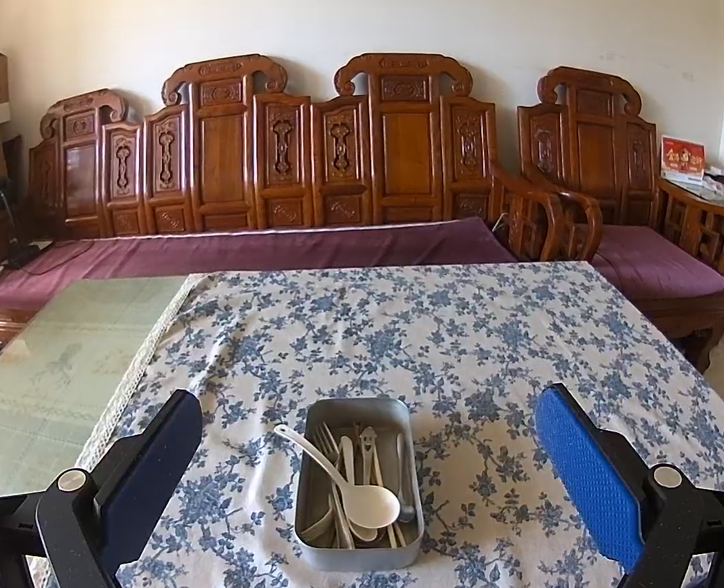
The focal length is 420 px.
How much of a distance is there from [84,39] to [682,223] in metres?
2.660

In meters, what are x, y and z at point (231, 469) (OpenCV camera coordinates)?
(-0.160, 0.216, 0.463)

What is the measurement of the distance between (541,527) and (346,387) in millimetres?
335

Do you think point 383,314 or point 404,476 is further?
point 383,314

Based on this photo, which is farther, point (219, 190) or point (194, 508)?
point (219, 190)

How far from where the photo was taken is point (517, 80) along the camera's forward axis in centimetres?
141.7

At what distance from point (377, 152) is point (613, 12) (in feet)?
4.083

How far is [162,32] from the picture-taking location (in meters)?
1.303

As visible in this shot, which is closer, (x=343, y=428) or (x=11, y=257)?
(x=343, y=428)

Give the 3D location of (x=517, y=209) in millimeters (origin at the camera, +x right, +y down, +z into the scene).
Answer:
(494, -265, 1240)

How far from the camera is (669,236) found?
1.394 m

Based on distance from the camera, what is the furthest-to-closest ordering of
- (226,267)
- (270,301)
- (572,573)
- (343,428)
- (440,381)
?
(226,267)
(270,301)
(440,381)
(343,428)
(572,573)

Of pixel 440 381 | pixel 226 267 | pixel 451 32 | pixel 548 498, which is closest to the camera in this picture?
pixel 548 498

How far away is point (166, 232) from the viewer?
1.543 meters

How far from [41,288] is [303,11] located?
138.1 centimetres

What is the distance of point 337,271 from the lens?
0.937 meters

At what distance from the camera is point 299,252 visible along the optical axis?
4.356ft

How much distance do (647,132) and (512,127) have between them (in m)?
0.652

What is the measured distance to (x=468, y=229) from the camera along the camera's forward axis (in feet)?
4.721

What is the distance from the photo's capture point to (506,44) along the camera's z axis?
135.2 cm

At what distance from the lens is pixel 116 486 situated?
0.070 meters

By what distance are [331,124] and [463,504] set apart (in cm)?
136.5

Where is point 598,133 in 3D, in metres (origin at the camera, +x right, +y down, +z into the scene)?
(0.976, -0.653, 1.430)
